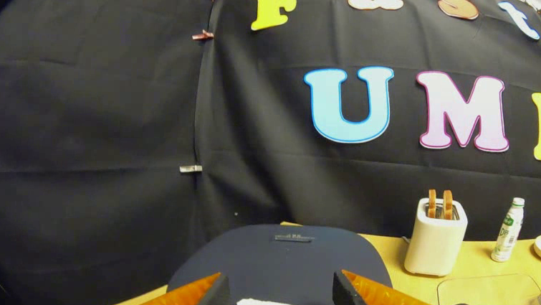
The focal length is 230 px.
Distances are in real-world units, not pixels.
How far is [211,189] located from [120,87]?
0.635m

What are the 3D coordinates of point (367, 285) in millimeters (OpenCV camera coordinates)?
(59, 91, 108)

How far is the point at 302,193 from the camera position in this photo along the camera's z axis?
823mm

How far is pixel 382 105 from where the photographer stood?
2.356 ft

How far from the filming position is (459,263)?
1.310 ft

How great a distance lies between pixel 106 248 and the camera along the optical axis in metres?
0.586

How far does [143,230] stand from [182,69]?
79.5cm

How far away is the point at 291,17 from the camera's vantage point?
851 mm

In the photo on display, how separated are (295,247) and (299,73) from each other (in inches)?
29.62

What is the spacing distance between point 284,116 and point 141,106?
0.559m

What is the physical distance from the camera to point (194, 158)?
3.244 ft

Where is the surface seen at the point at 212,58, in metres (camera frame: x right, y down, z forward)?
(-0.288, -0.532, 1.026)

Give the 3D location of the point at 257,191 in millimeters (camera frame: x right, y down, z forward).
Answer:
(-53, 179, 921)

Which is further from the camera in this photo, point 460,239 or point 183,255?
point 183,255

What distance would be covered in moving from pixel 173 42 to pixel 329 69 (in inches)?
27.71

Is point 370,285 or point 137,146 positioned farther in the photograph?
point 137,146

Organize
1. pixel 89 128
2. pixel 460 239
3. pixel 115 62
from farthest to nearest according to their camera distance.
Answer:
pixel 115 62 > pixel 89 128 > pixel 460 239

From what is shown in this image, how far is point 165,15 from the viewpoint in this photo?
81.3 centimetres

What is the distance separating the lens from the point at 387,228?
70.4 centimetres

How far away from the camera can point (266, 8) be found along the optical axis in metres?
0.906

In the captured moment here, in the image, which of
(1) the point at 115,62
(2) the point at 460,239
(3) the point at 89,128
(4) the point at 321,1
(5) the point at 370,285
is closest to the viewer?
(5) the point at 370,285

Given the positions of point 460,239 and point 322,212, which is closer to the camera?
point 460,239

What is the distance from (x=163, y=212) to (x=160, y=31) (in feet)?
2.925
